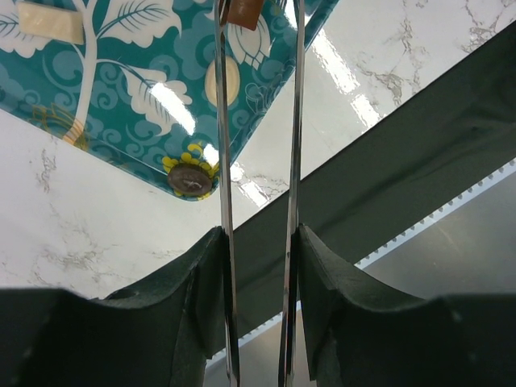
<question>Sliding the camera sideways to get the teal tray seen at (122, 96) out of the shot quickest, which way should it move, left or right?</question>
<answer>right</answer>
<question>Cropping away the half of the image with the part of the teal tray seen at (122, 96), which half would be kept, left or right?</question>
<answer>right</answer>
<question>If the gripper slid straight sideways into the dark round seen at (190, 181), which side of the dark round, as the camera sees it, would not take the hit, left or right?</question>
<answer>left</answer>
